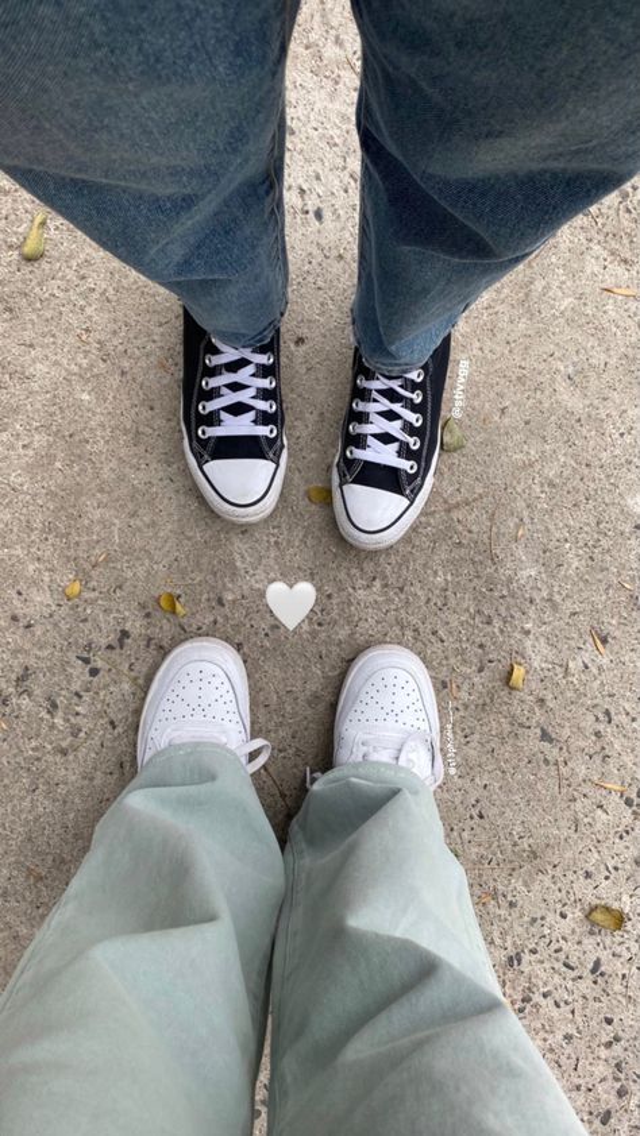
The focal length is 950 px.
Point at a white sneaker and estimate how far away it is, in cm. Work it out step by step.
Pixel: (389, 714)
Endpoints: (369, 649), (428, 784)
Span in pixels = √((428 − 369)² + (784 − 649)²) = 147 px
Actual span ≈ 14.1 cm
Depth = focal length × actual span ÷ span in pixels = 950 × 14.1 ÷ 147 = 91.1 cm
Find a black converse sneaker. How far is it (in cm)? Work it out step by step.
Pixel: (234, 422)
Endpoints: (185, 309), (247, 522)
Span in pixels = √((247 − 185)² + (522 − 309)²) = 222 px
Actual span ≈ 20.9 cm
Depth = focal length × actual span ÷ span in pixels = 950 × 20.9 ÷ 222 = 89.4 cm
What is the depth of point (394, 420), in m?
0.906
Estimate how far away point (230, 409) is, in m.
0.901
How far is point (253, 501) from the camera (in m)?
0.899
